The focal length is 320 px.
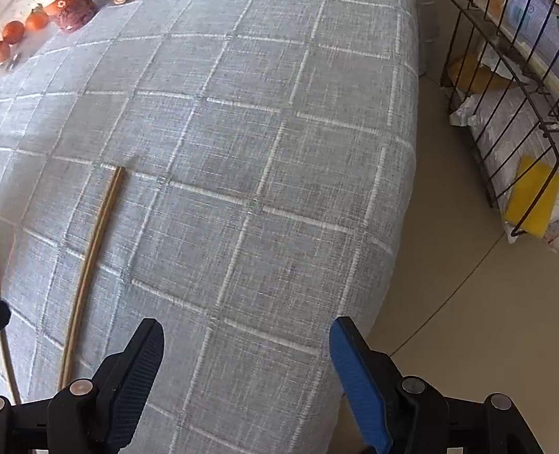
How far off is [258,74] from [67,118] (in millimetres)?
185

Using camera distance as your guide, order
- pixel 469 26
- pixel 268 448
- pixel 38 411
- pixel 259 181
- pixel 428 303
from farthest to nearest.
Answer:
pixel 428 303, pixel 469 26, pixel 259 181, pixel 268 448, pixel 38 411

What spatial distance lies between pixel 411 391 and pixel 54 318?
24.1cm

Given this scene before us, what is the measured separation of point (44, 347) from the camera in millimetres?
189

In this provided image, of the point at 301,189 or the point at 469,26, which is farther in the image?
the point at 469,26

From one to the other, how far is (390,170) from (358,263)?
0.208 ft

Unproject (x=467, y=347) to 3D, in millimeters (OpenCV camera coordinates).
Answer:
(283, 172, 393)

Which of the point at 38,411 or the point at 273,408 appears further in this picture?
the point at 273,408

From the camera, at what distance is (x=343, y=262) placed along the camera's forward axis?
183 millimetres

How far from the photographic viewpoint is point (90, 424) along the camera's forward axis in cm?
5.6

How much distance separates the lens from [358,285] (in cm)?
18.1

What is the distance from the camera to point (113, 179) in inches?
8.60

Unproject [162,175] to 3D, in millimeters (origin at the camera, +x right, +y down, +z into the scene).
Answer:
(-82, -37, 214)

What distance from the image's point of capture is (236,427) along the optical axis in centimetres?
16.3

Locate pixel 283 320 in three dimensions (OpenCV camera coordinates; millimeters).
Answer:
(3, 54, 178)

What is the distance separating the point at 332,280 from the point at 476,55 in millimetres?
396

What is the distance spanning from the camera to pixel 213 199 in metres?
0.204

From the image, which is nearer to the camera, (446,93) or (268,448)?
(268,448)

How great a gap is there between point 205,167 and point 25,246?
179 millimetres

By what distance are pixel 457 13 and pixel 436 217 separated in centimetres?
56.3

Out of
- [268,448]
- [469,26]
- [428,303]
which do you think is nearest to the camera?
[268,448]

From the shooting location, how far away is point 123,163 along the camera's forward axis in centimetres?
22.1

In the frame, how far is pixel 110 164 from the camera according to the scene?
223 millimetres
